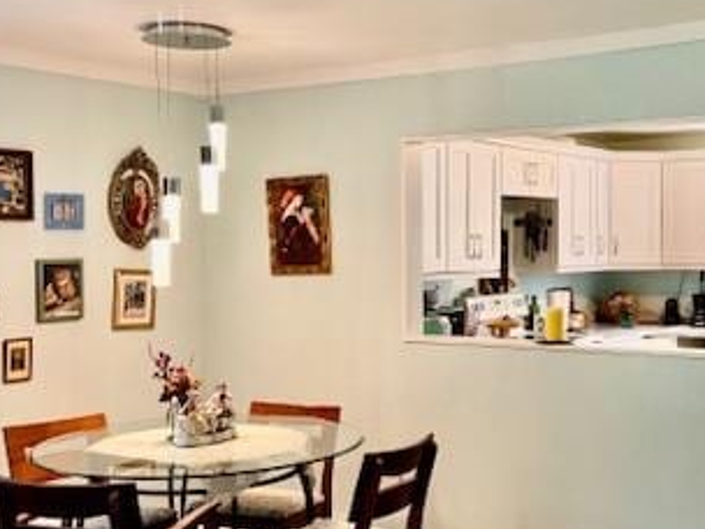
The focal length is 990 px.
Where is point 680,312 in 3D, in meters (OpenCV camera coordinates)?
(2.42, 0.35, 7.11)

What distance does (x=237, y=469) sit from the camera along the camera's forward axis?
10.8 ft

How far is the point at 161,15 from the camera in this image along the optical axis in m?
3.78

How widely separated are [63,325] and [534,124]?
2365 mm

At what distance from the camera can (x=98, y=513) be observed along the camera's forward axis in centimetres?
303

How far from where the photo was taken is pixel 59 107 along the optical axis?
15.5ft

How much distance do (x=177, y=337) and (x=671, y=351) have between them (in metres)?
2.65

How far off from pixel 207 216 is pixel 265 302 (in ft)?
2.04

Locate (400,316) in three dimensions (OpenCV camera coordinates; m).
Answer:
(0.23, 0.24, 4.64)

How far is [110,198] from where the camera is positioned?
4.95m

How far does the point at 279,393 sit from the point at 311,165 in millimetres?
1170

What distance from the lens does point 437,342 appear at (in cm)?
452

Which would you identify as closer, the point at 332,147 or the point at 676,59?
the point at 676,59

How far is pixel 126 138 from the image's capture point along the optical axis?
5.03 metres

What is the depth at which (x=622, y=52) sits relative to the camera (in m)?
3.90

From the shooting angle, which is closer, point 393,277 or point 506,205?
point 393,277

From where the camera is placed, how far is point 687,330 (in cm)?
677

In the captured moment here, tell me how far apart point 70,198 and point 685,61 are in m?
2.84

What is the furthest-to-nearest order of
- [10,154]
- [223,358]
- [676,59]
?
[223,358], [10,154], [676,59]

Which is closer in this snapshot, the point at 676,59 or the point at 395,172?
the point at 676,59

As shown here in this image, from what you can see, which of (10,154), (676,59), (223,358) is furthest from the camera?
(223,358)

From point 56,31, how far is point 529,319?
10.4 ft

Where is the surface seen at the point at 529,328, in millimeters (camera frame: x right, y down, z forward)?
(1055, 378, 5797)
